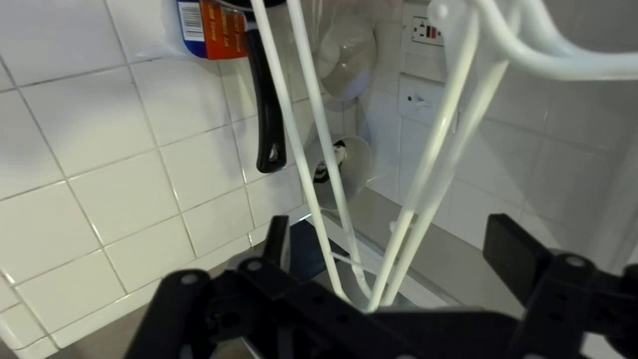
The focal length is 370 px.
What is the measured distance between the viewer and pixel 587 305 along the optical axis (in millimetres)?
89

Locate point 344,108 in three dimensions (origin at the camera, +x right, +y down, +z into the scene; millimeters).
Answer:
(43, -140, 691)

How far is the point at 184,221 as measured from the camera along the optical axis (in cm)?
57.4

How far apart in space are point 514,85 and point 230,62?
37.7 cm

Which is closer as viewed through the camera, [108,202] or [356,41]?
[108,202]

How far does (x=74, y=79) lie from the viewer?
0.413 meters

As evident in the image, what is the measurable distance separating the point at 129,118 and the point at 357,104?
1.307 feet

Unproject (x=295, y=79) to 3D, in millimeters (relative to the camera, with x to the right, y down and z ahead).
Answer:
(-42, -167, 591)

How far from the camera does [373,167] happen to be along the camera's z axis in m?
0.741

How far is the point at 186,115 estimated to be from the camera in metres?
0.510

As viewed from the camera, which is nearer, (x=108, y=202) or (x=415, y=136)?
(x=108, y=202)

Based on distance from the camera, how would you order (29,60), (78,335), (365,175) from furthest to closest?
1. (365,175)
2. (78,335)
3. (29,60)

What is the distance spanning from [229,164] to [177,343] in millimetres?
518

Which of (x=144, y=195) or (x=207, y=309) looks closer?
(x=207, y=309)

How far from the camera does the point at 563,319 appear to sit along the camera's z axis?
0.273 ft

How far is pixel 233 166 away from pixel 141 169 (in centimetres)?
13.7

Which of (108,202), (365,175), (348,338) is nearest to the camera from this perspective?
(348,338)

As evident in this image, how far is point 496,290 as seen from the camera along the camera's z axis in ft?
2.023

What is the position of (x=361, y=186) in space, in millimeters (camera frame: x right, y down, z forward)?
(79, 9, 721)

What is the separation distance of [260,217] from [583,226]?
1.598 ft

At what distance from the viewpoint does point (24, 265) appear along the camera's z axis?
457mm

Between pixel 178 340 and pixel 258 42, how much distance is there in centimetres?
34.5

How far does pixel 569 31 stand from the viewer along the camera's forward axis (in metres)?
0.391
